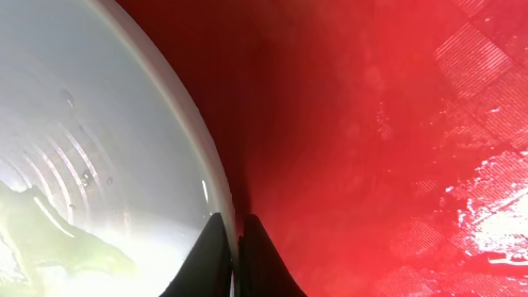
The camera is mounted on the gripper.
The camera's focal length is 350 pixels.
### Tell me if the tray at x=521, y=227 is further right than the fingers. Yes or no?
Yes

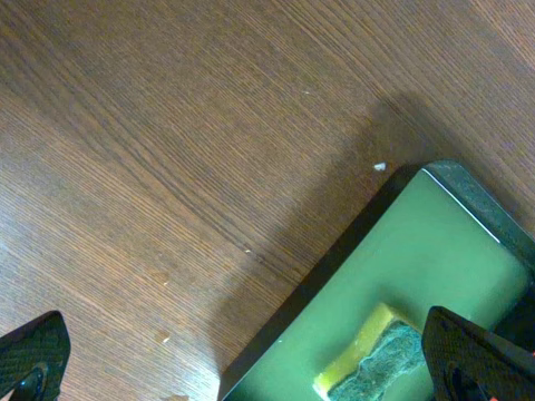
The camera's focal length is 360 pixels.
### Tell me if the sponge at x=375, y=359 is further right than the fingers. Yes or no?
Yes

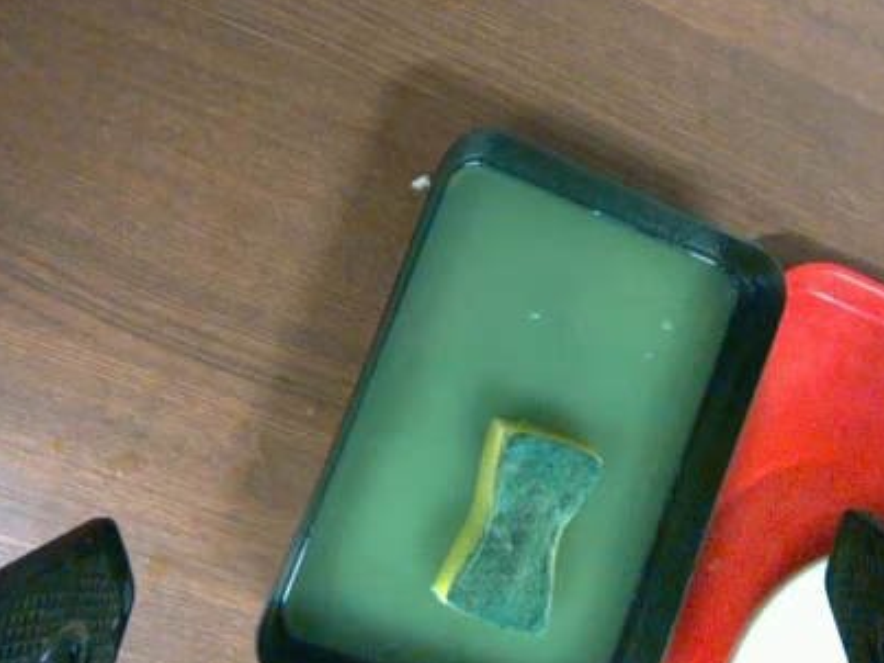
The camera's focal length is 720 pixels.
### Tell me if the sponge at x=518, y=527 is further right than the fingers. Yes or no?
Yes

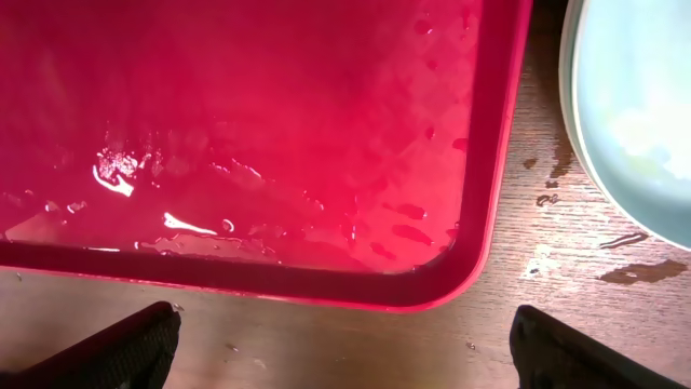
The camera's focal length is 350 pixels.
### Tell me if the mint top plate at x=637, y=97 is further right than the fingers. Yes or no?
Yes

